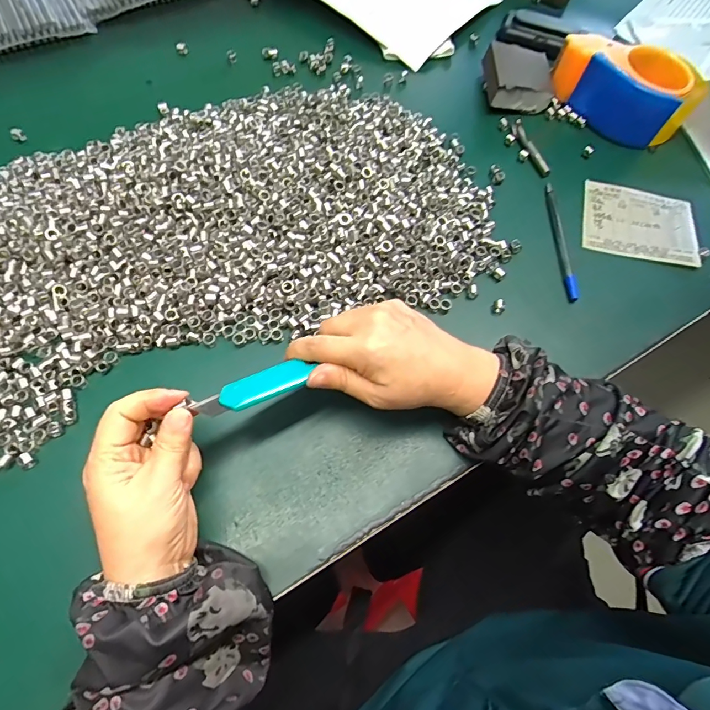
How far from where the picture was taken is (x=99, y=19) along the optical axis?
0.549 metres

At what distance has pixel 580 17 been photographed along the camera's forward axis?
63.6cm

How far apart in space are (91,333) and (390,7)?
54.7 centimetres

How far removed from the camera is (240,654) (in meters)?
0.279

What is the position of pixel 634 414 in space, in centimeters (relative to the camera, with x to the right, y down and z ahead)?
(19.7, 4.2, 30.7)

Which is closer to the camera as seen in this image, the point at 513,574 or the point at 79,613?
the point at 79,613

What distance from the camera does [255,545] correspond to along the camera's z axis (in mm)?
306

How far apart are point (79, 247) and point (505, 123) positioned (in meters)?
0.460

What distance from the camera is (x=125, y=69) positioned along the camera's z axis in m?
0.520

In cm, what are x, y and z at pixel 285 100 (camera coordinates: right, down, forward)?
(-7.8, -28.6, 48.8)

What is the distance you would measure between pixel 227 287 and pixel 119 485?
0.186 metres

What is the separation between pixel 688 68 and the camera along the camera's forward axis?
44.3cm

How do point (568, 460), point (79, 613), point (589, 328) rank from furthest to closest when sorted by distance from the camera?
point (589, 328) > point (568, 460) > point (79, 613)

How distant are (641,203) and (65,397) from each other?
0.570 m

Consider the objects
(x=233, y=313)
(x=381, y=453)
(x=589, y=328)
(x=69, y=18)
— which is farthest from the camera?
(x=69, y=18)

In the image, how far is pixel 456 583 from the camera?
2.124 feet

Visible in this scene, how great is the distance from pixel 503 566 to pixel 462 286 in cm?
43.8

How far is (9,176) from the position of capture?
16.52 inches

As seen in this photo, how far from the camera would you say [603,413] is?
0.301 meters

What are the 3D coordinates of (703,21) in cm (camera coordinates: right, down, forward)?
(44.2, -42.4, 55.2)

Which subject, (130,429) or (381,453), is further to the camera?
(381,453)

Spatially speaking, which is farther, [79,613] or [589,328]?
[589,328]

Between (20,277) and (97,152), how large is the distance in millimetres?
155
